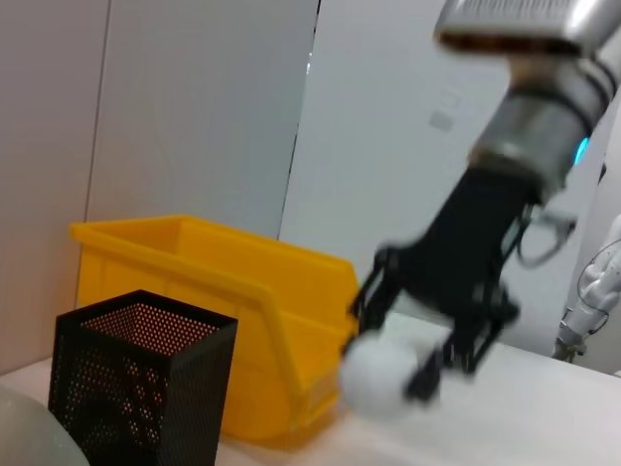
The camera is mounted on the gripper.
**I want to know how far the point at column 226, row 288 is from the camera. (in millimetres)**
408 mm.

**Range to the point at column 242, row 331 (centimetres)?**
41.3 cm.

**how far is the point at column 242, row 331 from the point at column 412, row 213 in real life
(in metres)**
0.456 m.

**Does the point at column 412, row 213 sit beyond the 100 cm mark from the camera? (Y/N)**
N.

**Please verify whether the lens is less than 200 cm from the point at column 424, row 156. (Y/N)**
Y.

